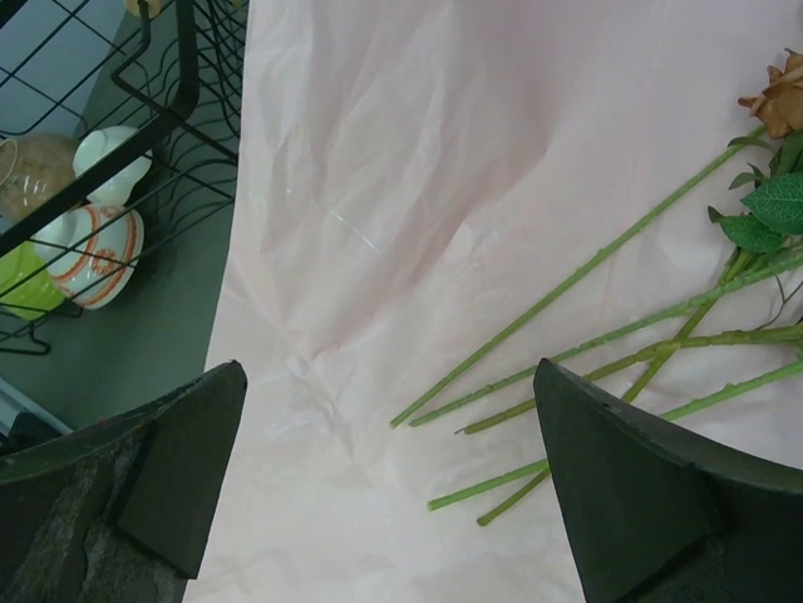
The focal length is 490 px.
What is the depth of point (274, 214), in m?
0.32
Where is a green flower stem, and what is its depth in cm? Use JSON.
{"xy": [606, 251], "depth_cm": 31.7}
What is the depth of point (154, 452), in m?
0.09
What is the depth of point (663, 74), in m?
0.33
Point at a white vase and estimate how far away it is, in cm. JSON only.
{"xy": [90, 273], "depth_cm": 46.6}
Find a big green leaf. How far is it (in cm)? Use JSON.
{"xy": [776, 201], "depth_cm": 24.6}
